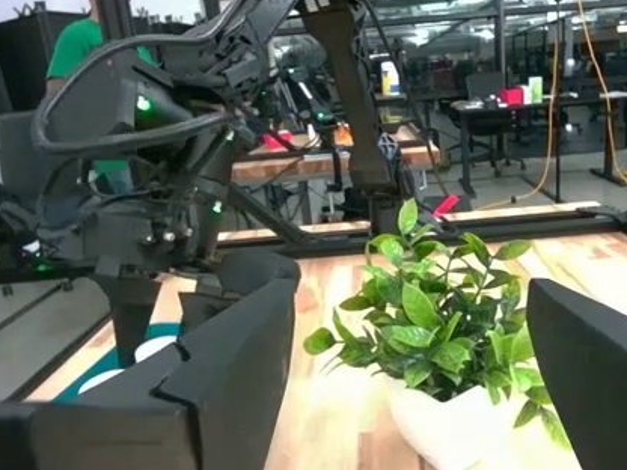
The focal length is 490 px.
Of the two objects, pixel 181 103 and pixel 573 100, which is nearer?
pixel 181 103

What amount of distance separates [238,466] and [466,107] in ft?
13.41

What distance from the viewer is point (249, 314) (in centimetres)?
8.7

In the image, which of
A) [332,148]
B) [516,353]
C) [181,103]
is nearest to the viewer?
[516,353]

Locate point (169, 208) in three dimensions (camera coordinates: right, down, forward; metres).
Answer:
(-0.101, -0.019, 0.366)

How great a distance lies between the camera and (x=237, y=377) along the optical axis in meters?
0.07

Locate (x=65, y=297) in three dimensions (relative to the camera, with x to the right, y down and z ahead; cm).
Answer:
(-142.5, 36.1, 305.2)

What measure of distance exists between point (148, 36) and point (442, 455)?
0.36 metres

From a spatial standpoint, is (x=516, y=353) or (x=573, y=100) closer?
(x=516, y=353)

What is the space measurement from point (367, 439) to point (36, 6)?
4.04 m

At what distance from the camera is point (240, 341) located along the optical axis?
0.08 meters

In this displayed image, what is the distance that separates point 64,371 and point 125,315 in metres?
0.19

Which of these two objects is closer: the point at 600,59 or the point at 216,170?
the point at 216,170

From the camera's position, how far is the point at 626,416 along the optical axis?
69 millimetres

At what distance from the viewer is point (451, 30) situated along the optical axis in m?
3.91

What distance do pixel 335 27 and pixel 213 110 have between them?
27.1 cm

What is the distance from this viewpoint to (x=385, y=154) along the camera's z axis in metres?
0.69

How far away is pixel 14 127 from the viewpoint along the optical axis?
3.22 meters

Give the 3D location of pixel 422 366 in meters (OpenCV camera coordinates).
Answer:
(0.067, 0.081, 0.297)

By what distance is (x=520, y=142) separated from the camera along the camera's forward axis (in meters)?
4.21

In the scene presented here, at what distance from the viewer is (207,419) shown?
0.207 feet

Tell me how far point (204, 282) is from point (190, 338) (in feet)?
1.02

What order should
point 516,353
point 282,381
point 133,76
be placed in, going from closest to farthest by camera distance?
1. point 282,381
2. point 516,353
3. point 133,76
